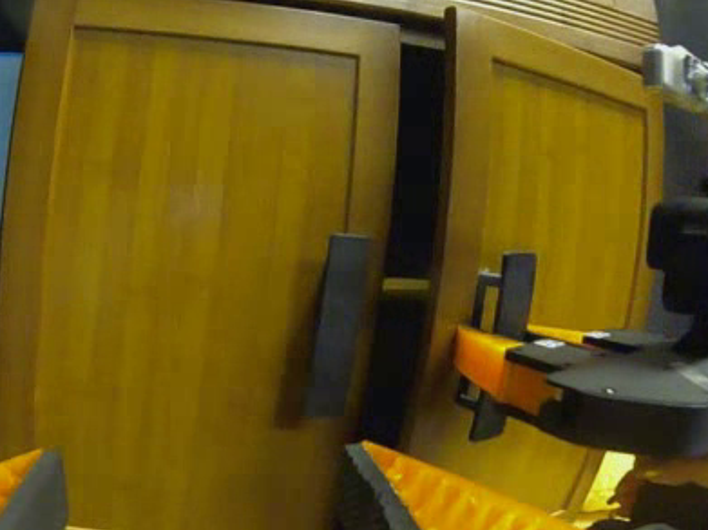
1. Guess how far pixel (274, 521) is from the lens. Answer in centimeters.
roughly 47.5 cm
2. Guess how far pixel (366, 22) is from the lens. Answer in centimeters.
roughly 41.6 cm
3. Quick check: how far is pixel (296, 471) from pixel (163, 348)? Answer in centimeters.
roughly 17.0 cm
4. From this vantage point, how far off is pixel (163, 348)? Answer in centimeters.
roughly 41.4 cm
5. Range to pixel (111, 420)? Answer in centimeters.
roughly 41.2 cm
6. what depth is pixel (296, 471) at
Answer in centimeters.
roughly 46.8 cm
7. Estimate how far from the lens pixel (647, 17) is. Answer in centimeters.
roughly 50.3 cm
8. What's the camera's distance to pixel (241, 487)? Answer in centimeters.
roughly 45.9 cm
